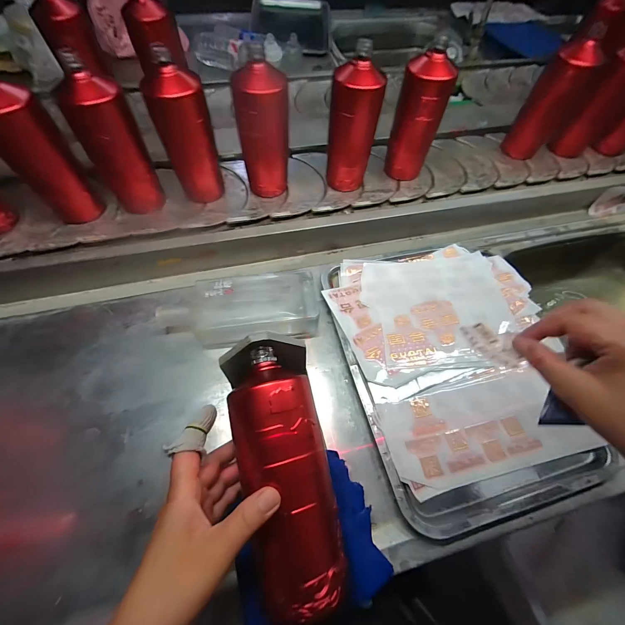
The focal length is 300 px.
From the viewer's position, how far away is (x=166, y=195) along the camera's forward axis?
1.792 ft

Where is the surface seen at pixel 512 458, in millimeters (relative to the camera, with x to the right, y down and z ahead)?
(242, 177, 362)

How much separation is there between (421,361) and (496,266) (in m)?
0.219

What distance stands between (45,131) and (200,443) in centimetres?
49.2

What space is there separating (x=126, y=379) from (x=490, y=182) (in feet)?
2.427

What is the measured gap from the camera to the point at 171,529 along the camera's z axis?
217 mm

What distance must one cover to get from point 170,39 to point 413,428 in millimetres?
801

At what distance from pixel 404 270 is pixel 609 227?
44.5 cm

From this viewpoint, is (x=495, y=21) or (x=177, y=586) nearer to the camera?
(x=177, y=586)

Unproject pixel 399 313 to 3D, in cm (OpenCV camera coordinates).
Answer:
(13.8, 0.1, 47.1)

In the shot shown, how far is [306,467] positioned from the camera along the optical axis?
0.265 m

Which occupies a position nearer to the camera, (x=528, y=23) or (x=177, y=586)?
(x=177, y=586)

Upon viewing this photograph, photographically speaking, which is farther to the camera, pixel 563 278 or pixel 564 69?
pixel 563 278

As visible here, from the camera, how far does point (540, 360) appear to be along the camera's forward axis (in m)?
0.250

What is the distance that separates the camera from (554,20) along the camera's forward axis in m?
1.088

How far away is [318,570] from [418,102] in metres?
0.623

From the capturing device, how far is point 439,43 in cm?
45.1

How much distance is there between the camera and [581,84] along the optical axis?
0.548 metres

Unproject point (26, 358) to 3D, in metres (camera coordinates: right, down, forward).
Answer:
(-0.389, 0.063, 0.406)

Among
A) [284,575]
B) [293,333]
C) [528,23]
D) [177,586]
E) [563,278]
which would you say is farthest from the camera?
[528,23]

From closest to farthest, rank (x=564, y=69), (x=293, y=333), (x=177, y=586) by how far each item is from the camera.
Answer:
(x=177, y=586)
(x=293, y=333)
(x=564, y=69)

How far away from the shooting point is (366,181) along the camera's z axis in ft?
1.971

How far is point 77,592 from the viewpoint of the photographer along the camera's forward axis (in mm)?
294
